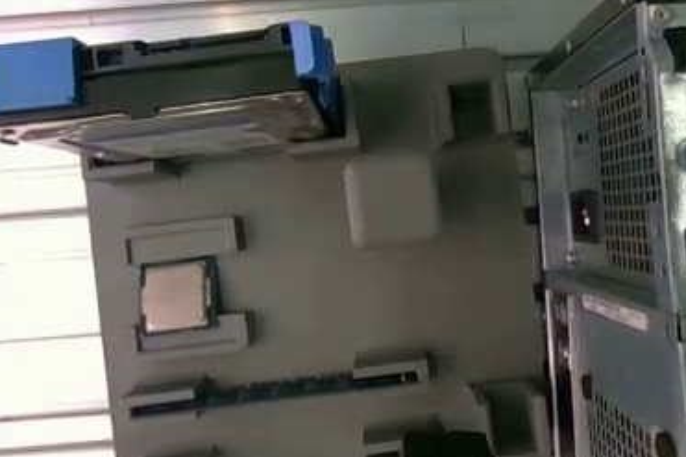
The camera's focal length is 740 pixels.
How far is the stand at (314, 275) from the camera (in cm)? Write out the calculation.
Actual span ≈ 22.2 cm
Endpoints: (98, 301), (537, 249)
Span in the image = √((537 - 98)² + (301 - 249)²) = 442 px
Distance from the camera = focal length × actual span / span in the image = 740 × 22.2 / 442 = 37.2 cm
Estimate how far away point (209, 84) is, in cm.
22.4
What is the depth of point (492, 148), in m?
0.38
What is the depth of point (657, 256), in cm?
21.7
